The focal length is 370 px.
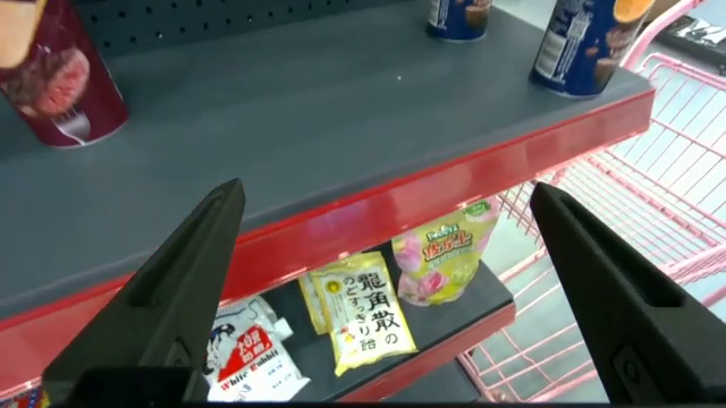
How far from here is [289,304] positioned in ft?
2.14

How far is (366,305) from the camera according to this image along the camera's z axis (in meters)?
0.62

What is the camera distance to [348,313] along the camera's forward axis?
61.2 centimetres

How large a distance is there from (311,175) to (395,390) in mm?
478

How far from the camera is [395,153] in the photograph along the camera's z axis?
270mm

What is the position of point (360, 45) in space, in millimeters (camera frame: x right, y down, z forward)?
(-2, -181, 405)

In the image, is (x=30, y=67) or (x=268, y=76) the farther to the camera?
(x=268, y=76)

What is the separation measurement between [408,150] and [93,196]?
8.58 inches

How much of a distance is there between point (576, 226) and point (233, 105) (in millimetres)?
294

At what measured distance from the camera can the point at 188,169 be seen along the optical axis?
0.27 meters

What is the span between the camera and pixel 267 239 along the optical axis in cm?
22.8

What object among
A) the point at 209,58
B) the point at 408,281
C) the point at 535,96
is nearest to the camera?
the point at 535,96

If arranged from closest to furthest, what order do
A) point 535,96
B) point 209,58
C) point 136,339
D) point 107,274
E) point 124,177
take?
point 136,339, point 107,274, point 124,177, point 535,96, point 209,58

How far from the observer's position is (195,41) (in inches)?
16.48

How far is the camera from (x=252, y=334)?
56.7 centimetres

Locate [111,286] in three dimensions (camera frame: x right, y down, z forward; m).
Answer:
(-0.138, 0.041, 0.204)

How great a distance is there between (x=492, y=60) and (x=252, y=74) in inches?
9.47

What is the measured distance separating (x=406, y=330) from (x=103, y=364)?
582 millimetres

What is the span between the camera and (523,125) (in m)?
0.30

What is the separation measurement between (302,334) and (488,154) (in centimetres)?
45.9

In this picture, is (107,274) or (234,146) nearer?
(107,274)

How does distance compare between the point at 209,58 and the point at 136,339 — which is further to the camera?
the point at 209,58

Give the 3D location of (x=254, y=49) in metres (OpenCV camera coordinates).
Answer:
(-0.117, -0.177, 0.404)
